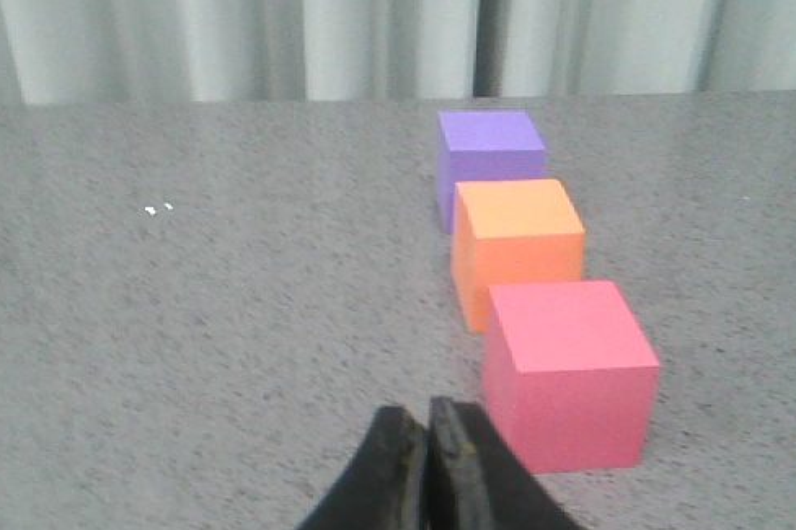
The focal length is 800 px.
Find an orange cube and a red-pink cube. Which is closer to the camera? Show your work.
Orange cube: pixel (516, 229), depth ≈ 40.9 cm
Red-pink cube: pixel (571, 367), depth ≈ 32.4 cm
Depths: 32.4 < 40.9
Closer: red-pink cube
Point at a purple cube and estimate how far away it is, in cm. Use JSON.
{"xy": [483, 144], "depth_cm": 49.6}
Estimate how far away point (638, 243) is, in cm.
51.8
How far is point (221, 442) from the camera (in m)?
0.364
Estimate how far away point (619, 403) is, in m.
0.337
